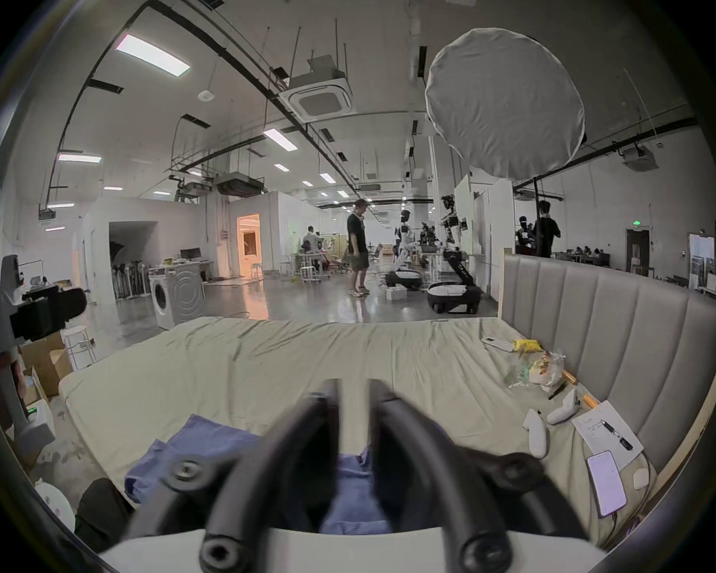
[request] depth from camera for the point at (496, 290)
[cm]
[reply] 292.8cm
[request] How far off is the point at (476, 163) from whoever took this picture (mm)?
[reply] 1026mm
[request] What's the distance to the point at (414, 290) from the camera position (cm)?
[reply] 414.6cm
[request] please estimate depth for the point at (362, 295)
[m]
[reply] 4.119m
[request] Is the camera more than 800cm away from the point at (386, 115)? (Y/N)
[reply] N
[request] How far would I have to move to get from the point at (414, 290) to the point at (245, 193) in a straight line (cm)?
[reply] 644.8cm
